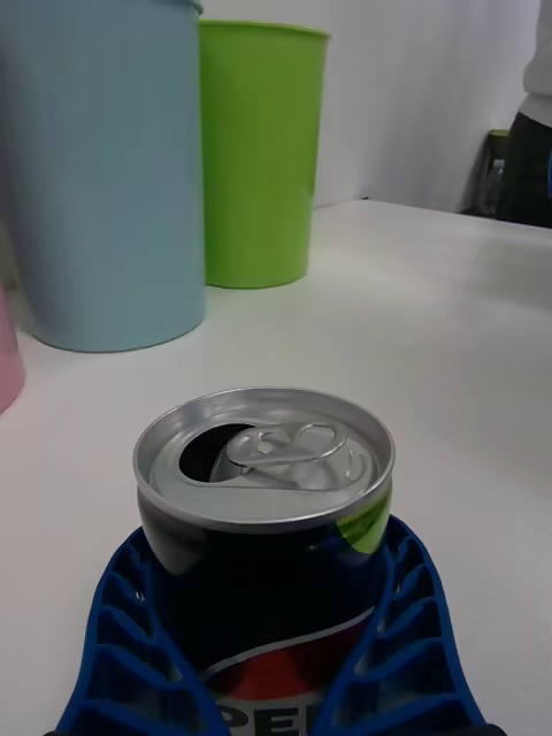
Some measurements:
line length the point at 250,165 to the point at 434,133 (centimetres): 88.1
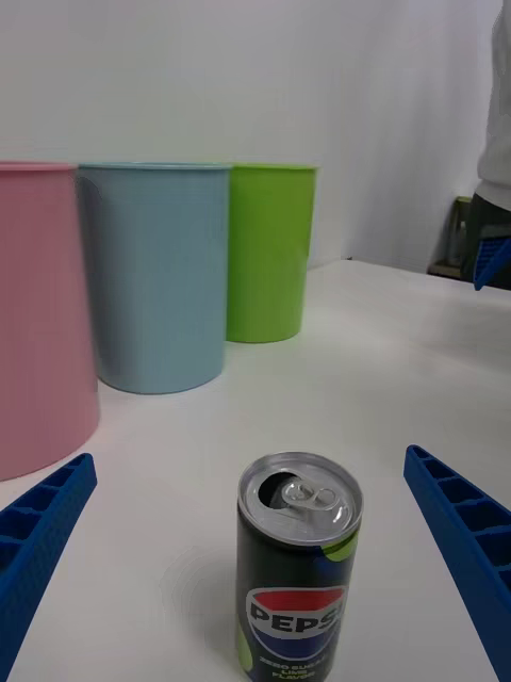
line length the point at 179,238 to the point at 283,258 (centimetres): 18.0
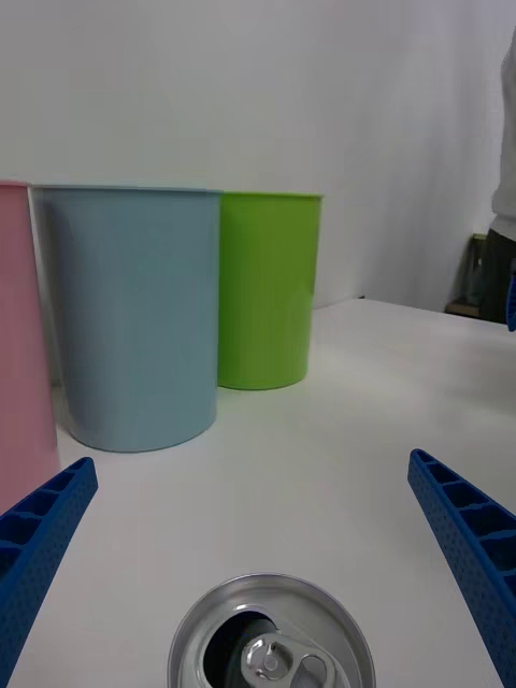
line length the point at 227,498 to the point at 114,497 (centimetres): 8.5
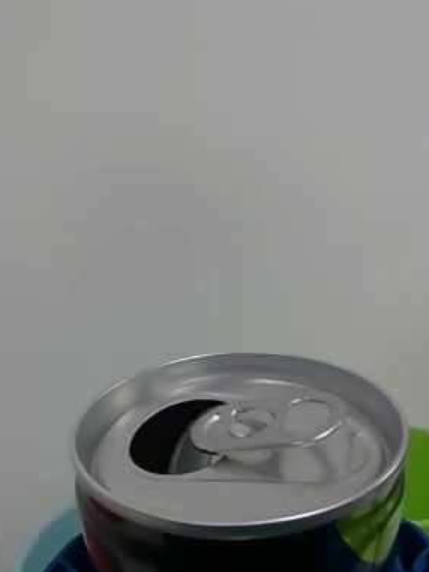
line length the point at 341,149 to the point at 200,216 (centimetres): 14.9
